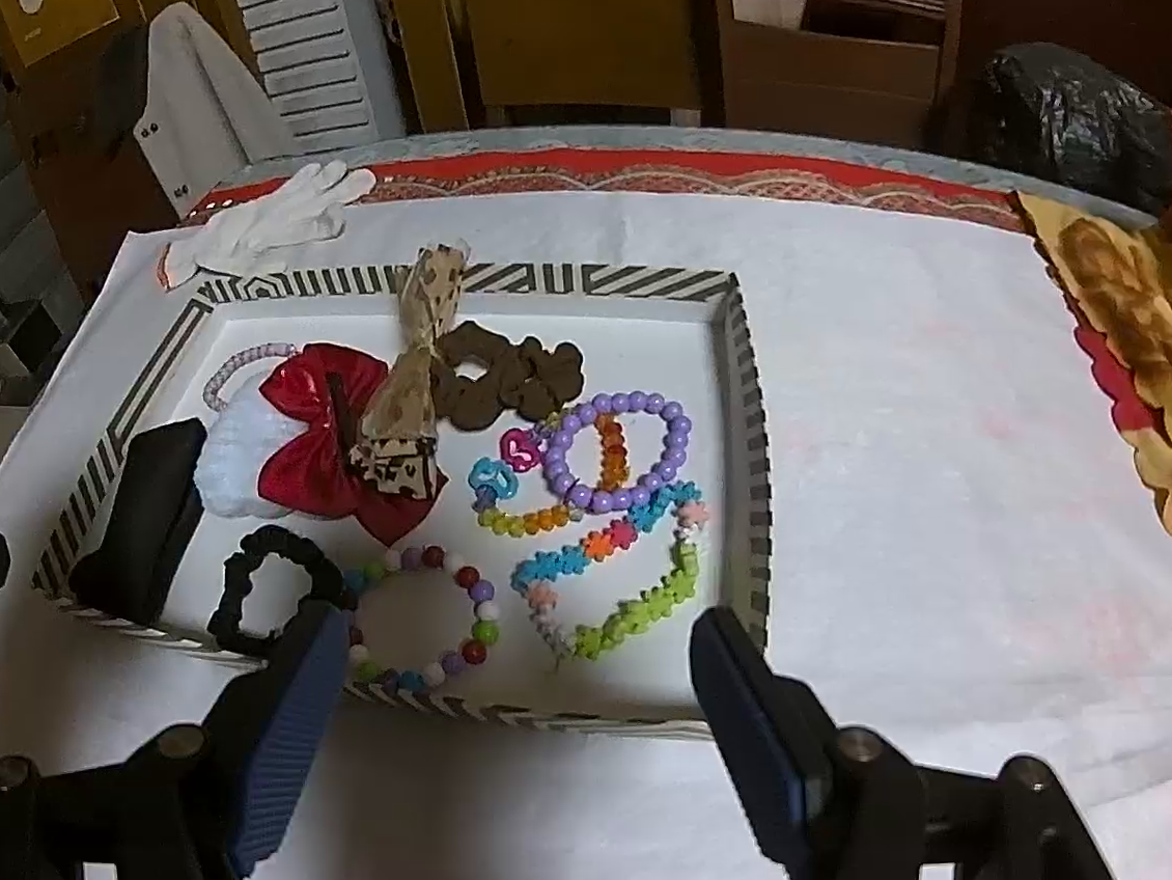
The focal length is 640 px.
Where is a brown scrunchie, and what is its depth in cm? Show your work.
Location: (527, 380)
Edge pixels: (433, 368), (574, 399)
Size in the image = √((574 − 433)² + (399 − 368)²) = 144 px
Real size ≈ 6.8 cm
Distance = focal length × real size / size in the image = 640 × 6.8 / 144 = 30.2 cm
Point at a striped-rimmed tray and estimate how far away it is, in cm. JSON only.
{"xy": [653, 328], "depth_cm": 33.6}
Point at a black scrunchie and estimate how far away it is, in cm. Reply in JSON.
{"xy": [273, 539], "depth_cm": 27.4}
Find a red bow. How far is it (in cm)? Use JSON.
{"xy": [308, 473], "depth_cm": 26.9}
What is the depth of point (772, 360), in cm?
31.8
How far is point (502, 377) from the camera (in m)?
0.303
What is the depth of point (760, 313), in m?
0.341
